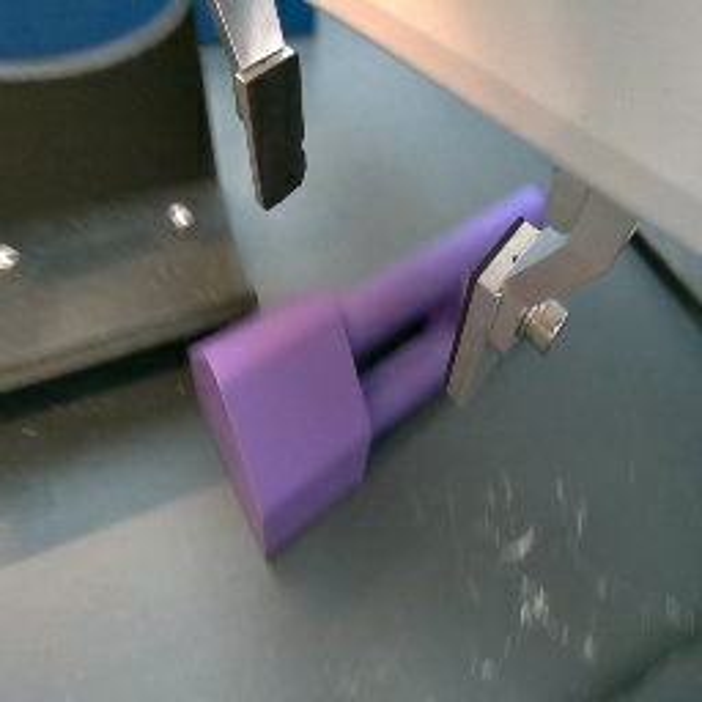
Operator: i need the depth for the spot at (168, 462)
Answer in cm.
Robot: 15.8
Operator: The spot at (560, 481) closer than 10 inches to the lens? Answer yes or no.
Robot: Yes.
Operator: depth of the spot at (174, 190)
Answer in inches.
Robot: 8.6
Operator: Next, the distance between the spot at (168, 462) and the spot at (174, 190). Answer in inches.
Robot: 4.5
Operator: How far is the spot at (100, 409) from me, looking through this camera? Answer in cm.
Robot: 16.6
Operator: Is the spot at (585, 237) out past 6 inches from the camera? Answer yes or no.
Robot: No.
